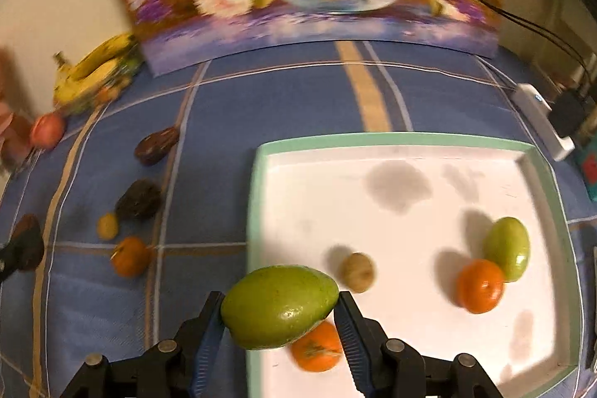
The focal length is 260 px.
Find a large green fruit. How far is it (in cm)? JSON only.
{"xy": [275, 303], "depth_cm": 9.5}
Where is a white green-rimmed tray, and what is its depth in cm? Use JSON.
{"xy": [416, 202], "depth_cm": 18.8}
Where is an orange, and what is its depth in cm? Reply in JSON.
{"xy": [481, 284], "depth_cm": 12.8}
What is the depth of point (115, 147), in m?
0.283
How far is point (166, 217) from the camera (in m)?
0.227
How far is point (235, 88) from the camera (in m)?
0.273
